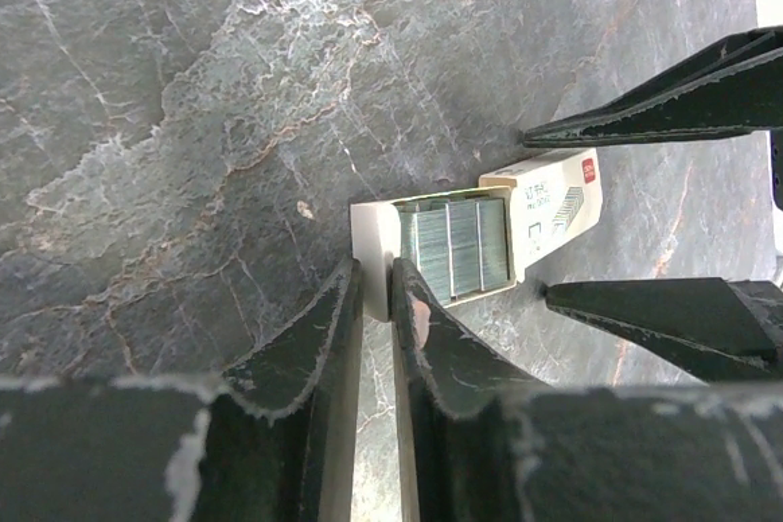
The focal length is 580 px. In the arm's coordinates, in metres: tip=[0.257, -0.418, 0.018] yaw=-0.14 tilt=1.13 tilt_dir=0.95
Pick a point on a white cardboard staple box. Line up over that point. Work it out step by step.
White cardboard staple box: at (549, 189)
Going straight down, the gripper lands at: (353, 272)
Offset right in the picture: about 0.068 m
Offset up in the picture: about 0.024 m
Picture right, in the arm's axes = (cos(yaw), sin(yaw)) = (cos(-0.14), sin(-0.14)) = (0.990, -0.140)
Picture up, in the arm's axes = (-sin(yaw), cos(yaw)) = (0.140, 0.990)
Move = offset right * picture right + offset up * picture up = 0.068 * (0.990, -0.140) + 0.024 * (0.140, 0.990) = (0.071, 0.014) m
Goal = tip + move = (0.257, -0.418) + (0.071, 0.014) = (0.328, -0.404) m
Length of the move = sqrt(0.071^2 + 0.014^2) = 0.072 m
Lined up to begin with (within 0.02 m)? 0.072 >= 0.02, so no
